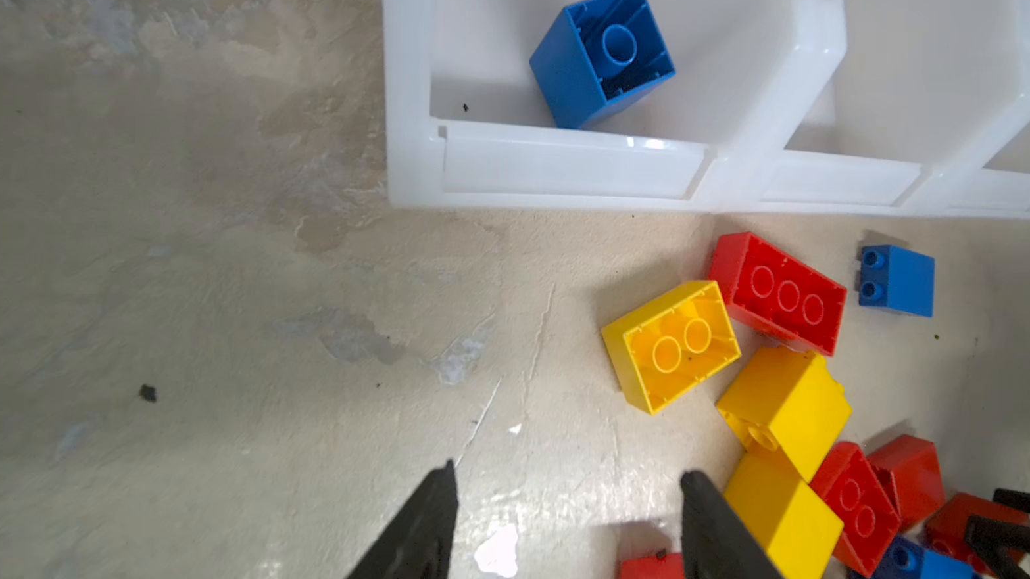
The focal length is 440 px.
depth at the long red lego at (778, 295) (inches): 7.7
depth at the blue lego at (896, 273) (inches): 9.3
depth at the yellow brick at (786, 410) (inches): 7.1
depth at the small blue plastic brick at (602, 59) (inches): 5.8
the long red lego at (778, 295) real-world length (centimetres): 6.9
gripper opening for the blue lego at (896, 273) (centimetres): 4.2
